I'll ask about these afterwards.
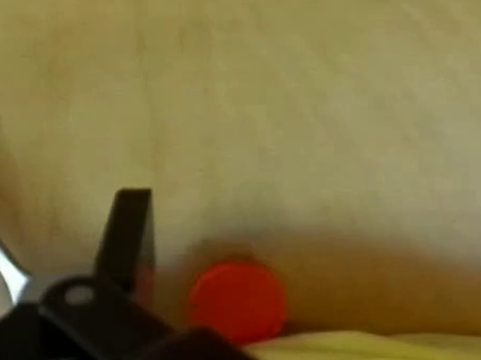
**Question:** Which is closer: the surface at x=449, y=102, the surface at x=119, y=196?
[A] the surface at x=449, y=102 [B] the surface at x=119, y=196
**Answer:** B

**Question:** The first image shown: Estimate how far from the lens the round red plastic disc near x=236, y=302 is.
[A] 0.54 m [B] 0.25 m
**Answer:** B

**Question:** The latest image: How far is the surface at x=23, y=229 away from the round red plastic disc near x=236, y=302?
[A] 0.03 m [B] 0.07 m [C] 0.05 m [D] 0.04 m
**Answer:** B

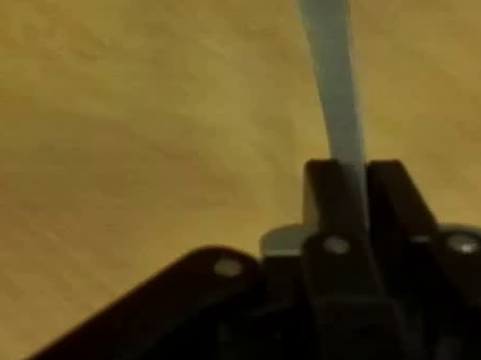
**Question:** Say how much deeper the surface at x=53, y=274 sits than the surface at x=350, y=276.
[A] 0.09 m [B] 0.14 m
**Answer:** A

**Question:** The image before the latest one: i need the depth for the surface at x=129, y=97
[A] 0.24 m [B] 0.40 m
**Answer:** A

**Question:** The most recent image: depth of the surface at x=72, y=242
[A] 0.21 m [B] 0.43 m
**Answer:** A

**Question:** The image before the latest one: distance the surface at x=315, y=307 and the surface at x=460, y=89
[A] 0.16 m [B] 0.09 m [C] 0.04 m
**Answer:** B

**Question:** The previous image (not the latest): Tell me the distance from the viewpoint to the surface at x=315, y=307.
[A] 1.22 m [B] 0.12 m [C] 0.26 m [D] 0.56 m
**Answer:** C

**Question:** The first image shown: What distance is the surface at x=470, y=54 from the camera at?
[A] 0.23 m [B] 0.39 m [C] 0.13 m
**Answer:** A

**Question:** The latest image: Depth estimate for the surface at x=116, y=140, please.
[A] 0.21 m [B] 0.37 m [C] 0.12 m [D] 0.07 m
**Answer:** A

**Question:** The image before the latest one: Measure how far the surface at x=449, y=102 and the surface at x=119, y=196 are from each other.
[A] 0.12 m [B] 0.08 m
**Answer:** A

